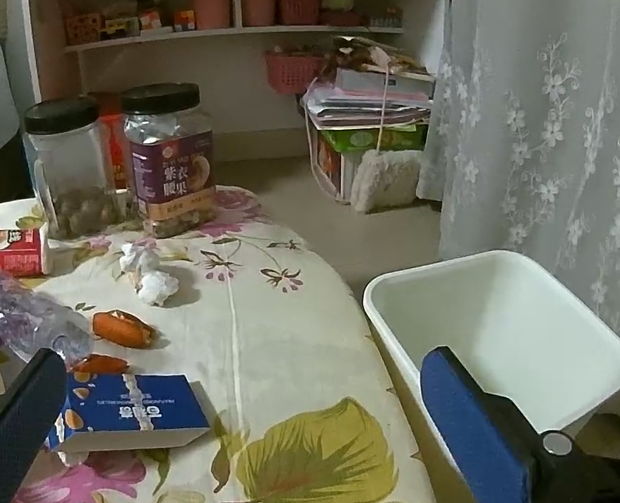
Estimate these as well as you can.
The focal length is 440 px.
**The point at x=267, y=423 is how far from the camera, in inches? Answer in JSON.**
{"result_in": 11.2}

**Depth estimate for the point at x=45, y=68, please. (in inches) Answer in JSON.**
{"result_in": 31.9}

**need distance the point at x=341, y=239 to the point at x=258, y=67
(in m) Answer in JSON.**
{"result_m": 0.648}

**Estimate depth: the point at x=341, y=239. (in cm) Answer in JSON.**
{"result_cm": 100.7}

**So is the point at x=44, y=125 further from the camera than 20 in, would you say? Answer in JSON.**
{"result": false}

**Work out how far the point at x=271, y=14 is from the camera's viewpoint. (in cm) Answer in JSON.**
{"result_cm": 107.1}

